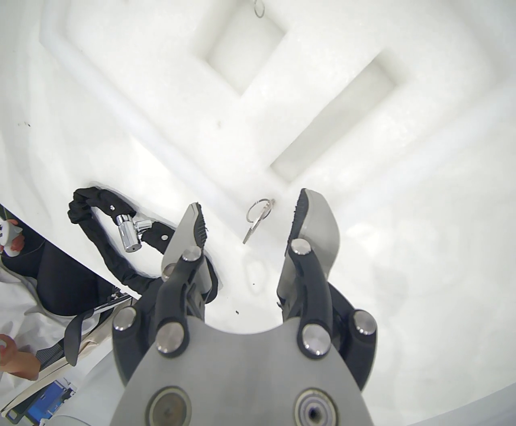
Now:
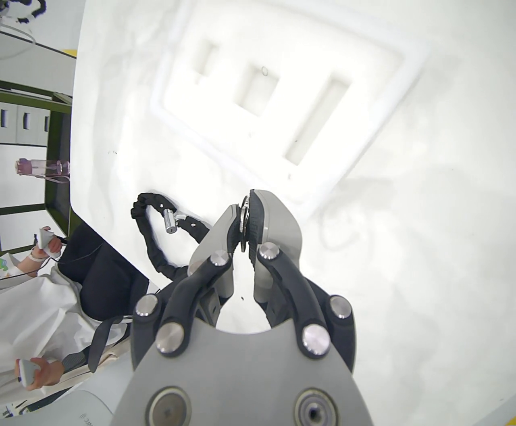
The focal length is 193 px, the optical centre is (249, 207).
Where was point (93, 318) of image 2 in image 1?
[59, 314]
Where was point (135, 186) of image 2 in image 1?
[68, 176]
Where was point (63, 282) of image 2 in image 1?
[13, 280]
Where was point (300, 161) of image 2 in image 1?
[344, 170]
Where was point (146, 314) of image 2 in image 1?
on the gripper
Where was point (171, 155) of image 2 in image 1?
[114, 132]
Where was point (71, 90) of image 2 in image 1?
out of view
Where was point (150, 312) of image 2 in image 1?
on the gripper
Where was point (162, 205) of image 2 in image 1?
[113, 208]
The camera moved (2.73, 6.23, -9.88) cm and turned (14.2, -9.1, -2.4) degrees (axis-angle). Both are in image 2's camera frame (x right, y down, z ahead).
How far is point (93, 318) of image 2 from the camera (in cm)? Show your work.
Same point in image 1: (59, 314)
Lens distortion: too large to triangulate
Depth: about 67.7 cm
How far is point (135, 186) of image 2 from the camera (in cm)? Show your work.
Same point in image 1: (68, 176)
Lens distortion: too large to triangulate
Depth: about 42.3 cm
